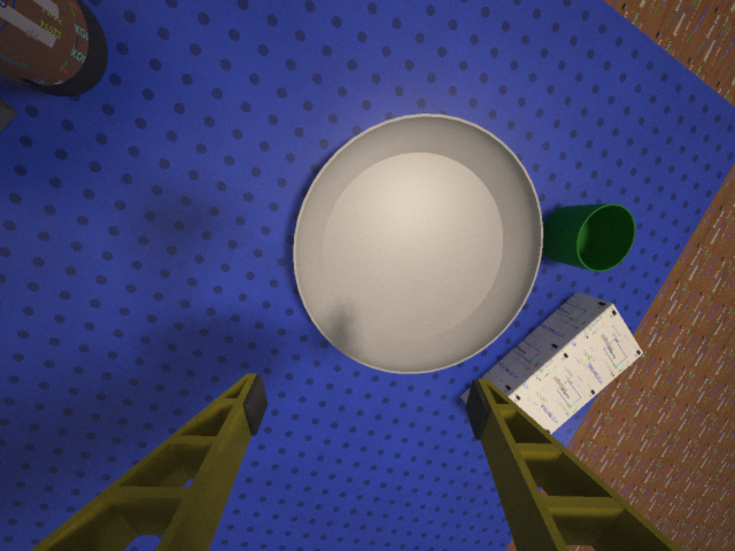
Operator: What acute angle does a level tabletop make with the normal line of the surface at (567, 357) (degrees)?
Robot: ~90°
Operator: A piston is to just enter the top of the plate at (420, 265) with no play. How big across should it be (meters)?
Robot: ~0.191 meters
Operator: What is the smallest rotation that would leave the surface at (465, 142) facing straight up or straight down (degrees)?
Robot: ~44°
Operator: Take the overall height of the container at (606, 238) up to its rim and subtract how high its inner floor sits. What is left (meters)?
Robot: ~0.033 meters
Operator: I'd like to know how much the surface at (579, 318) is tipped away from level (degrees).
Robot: ~90°
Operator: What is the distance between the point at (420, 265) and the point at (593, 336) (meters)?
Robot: ~0.162 meters
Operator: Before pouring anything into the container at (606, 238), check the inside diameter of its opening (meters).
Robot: ~0.050 meters
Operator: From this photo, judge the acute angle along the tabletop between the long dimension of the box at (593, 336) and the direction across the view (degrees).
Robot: ~42°
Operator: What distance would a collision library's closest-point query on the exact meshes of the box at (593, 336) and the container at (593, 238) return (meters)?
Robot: ~0.034 meters
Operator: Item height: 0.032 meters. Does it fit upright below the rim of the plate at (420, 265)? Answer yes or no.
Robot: No
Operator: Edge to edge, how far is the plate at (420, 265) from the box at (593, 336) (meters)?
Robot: ~0.043 meters
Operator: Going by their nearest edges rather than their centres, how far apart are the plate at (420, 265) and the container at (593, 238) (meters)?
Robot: ~0.018 meters
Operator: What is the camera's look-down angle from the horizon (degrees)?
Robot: ~73°
